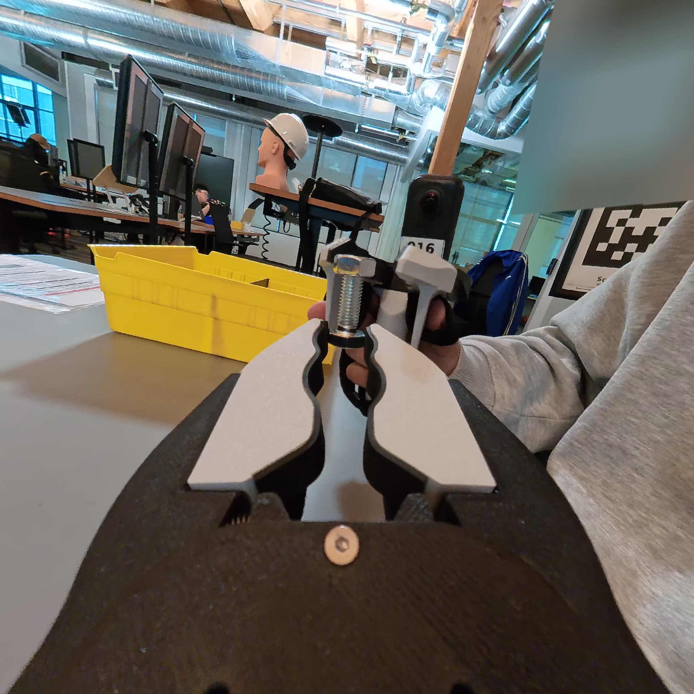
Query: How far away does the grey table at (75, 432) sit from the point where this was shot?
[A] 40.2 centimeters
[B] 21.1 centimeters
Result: [B] 21.1 centimeters
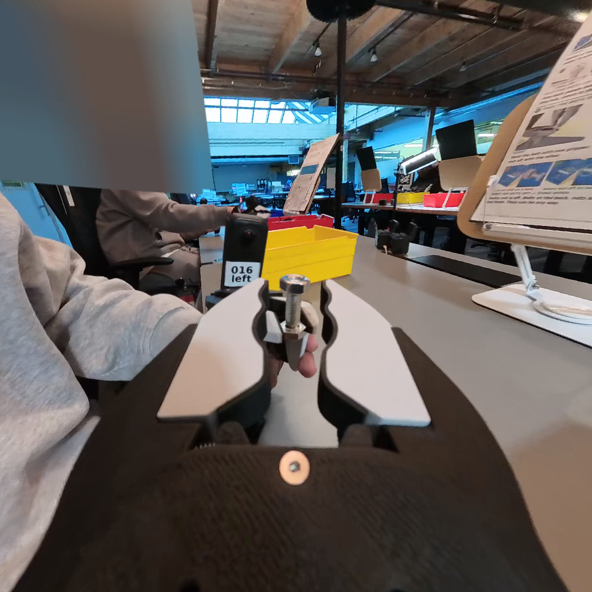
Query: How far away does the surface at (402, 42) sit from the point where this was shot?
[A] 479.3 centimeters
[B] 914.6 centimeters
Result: [A] 479.3 centimeters
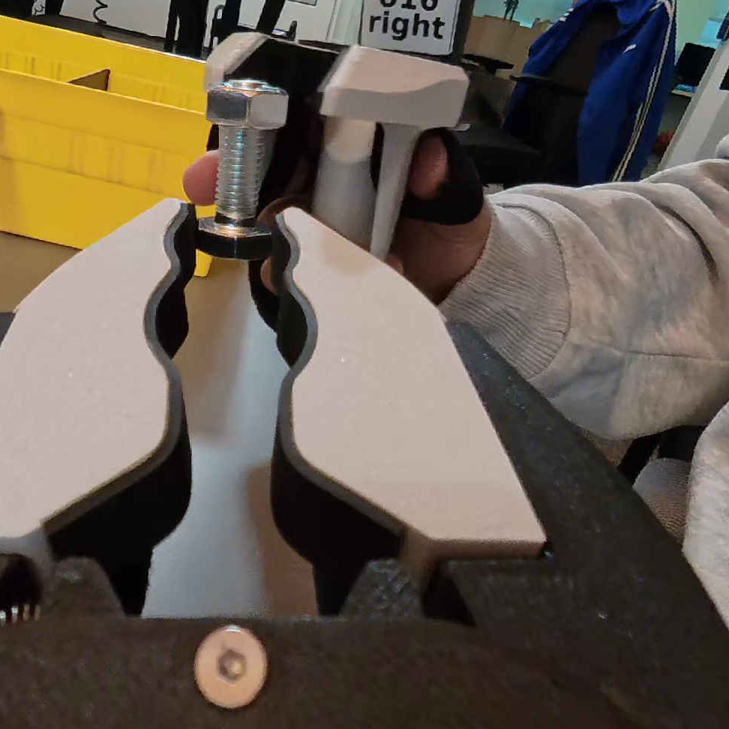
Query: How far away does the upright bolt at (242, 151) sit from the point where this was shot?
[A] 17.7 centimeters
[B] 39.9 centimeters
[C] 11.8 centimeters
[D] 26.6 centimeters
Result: [C] 11.8 centimeters
